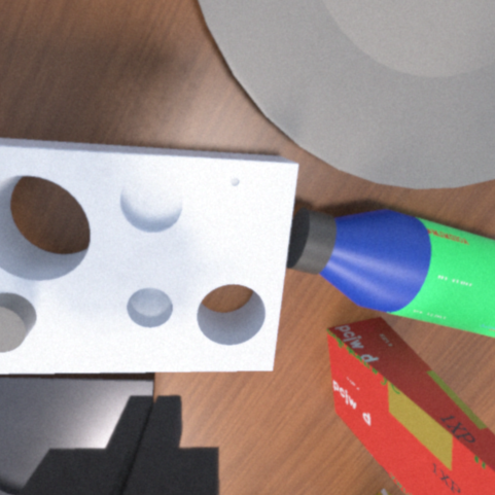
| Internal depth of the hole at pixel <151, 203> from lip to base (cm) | 0.4 |
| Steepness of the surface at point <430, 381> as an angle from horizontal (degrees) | 90 |
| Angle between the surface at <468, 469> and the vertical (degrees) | 13 |
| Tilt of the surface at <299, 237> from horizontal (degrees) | 90 |
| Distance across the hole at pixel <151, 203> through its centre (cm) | 2.6 |
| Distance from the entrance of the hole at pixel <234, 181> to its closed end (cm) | 0.4 |
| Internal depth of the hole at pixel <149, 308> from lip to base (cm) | 1.1 |
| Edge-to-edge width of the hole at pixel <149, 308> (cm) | 2.1 |
